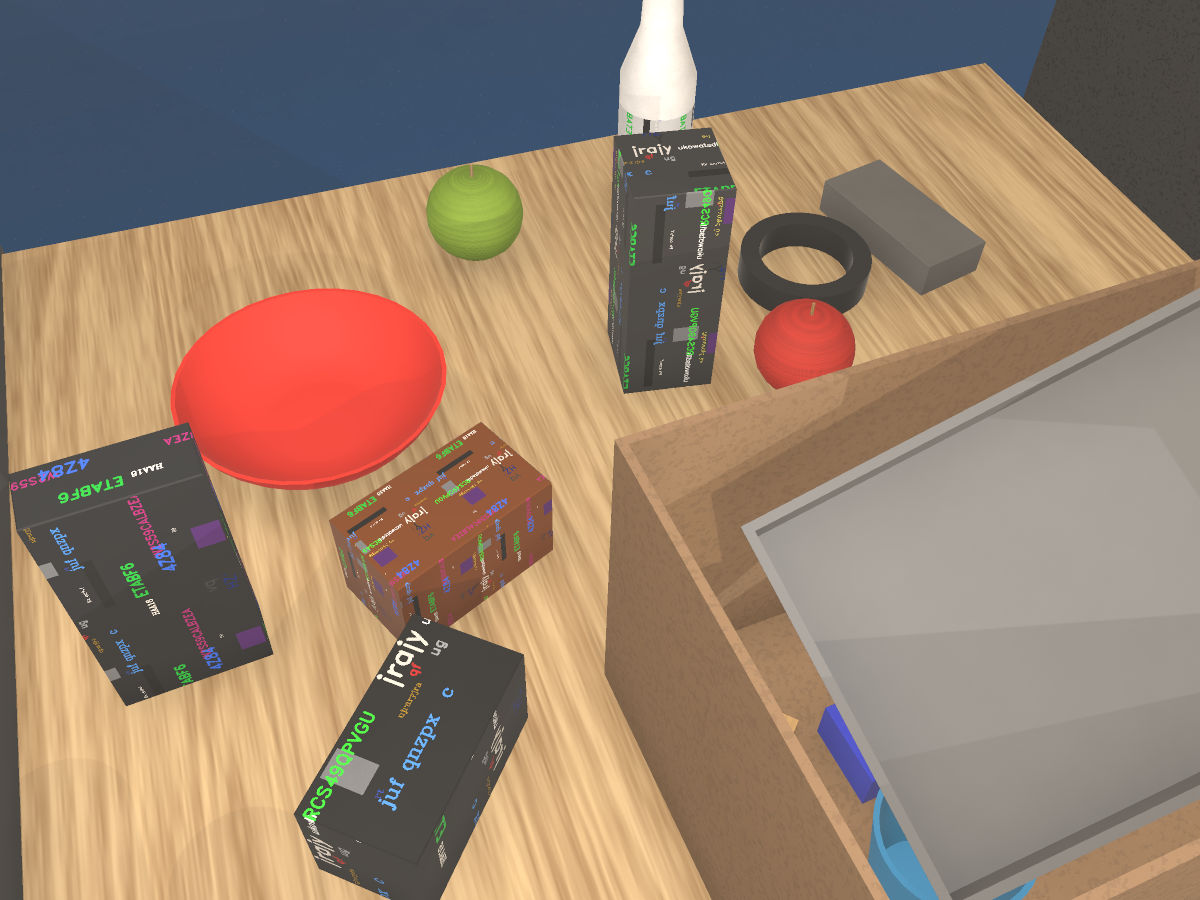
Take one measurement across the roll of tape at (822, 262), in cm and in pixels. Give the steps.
True size: about 10.6 cm
Opposite edges: (739, 259), (871, 265)
Size in pixels = sqrt((871 - 739)^2 + (265 - 259)^2) = 132 px
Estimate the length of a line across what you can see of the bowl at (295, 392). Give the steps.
True size: about 18.8 cm
Opposite edges: (174, 423), (443, 356)
Size in pixels = sqrt((443 - 174)^2 + (423 - 356)^2) = 277 px
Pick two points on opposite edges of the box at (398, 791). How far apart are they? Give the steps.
True size: about 14.2 cm
Opposite edges: (354, 883), (473, 636)
Size in pixels = sqrt((473 - 354)^2 + (883 - 636)^2) = 274 px
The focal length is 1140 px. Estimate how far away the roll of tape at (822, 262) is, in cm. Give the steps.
Distance = focal length * true size / size in pixels = 1140 * 10.6 / 132 = 91.5 cm
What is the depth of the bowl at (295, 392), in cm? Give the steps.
Distance = focal length * true size / size in pixels = 1140 * 18.8 / 277 = 77.4 cm
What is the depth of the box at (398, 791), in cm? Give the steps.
Distance = focal length * true size / size in pixels = 1140 * 14.2 / 274 = 59.1 cm
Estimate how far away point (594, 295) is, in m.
0.92
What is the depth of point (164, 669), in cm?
66.8
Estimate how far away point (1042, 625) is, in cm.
54.3
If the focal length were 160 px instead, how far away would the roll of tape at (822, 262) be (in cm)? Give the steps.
Distance = focal length * true size / size in pixels = 160 * 10.6 / 132 = 12.8 cm
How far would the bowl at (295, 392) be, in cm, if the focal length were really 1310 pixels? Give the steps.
Distance = focal length * true size / size in pixels = 1310 * 18.8 / 277 = 88.9 cm
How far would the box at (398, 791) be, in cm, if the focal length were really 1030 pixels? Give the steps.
Distance = focal length * true size / size in pixels = 1030 * 14.2 / 274 = 53.4 cm
